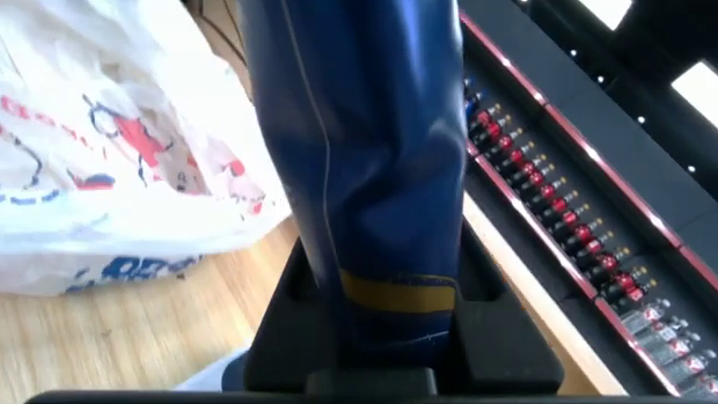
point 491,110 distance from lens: 208.5 centimeters
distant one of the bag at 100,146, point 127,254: the bag at 100,146
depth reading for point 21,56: 25.7 centimeters
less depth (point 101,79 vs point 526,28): point 101,79
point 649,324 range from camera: 172.6 centimeters
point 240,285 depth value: 29.4 centimeters
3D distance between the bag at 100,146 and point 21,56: 7.9 centimeters
